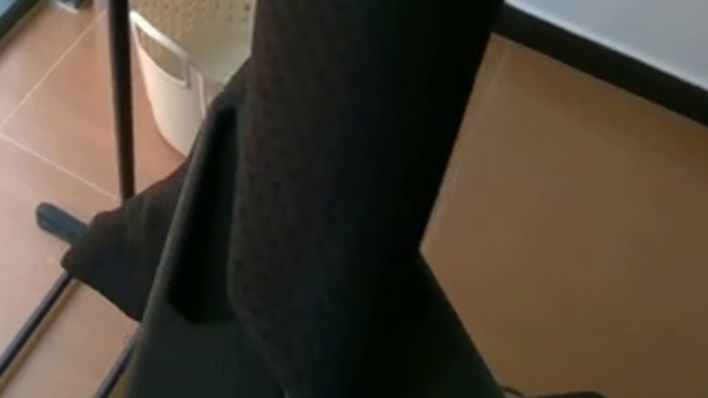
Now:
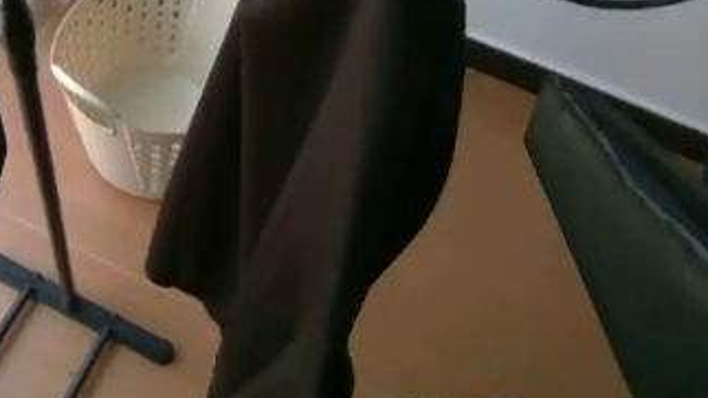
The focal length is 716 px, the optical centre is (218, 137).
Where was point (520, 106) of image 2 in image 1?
[597, 95]
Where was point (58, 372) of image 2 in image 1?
[114, 333]
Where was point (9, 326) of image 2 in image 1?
[67, 283]
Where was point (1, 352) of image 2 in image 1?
[57, 309]
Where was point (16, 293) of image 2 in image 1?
[76, 252]
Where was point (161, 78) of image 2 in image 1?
[232, 49]
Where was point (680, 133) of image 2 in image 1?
out of view
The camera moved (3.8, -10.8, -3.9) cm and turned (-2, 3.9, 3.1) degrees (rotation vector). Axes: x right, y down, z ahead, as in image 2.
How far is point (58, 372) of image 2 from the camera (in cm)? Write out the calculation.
Match in image 1: (114, 333)
Lens distortion: small
Corrected for the turn = (114, 333) rotated by (2, -3.9, -3.1) degrees = (75, 315)
Parallax in y = 315 - 372 = -57 px
Pixels from centre = 315 - 137 = 178 px
Depth = (focal length · move down - pixels from centre · move ahead) / parallax = (716 · (-10.8) - 178 · (-3.9)) / (-57) = (-7732.8 - (-694.2)) / (-57) = -7038.6 / (-57) = 123.5 cm
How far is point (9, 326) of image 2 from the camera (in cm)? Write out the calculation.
Match in image 1: (67, 283)
Lens distortion: small
Corrected for the turn = (67, 283) rotated by (2, -3.9, -3.1) degrees = (24, 269)
Parallax in y = 269 - 326 = -57 px
Pixels from centre = 269 - 137 = 132 px
Depth = (focal length · move down - pixels from centre · move ahead) / parallax = (716 · (-10.8) - 132 · (-3.9)) / (-57) = (-7732.8 - (-514.8)) / (-57) = -7218 / (-57) = 126.6 cm
